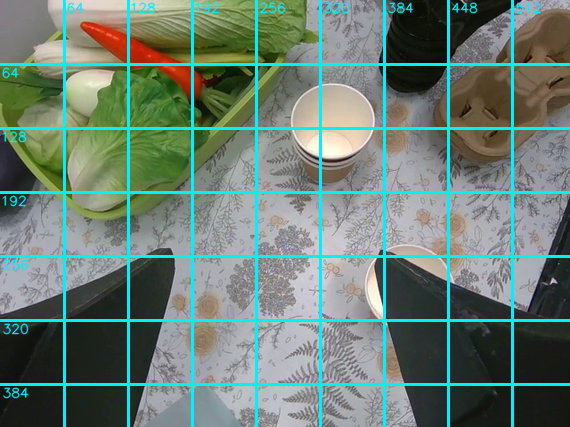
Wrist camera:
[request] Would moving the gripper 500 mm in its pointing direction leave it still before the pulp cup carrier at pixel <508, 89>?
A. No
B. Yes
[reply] A
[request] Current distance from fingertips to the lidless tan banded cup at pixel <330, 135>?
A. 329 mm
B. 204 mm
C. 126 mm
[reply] A
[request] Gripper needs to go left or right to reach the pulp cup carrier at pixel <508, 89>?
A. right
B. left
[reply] A
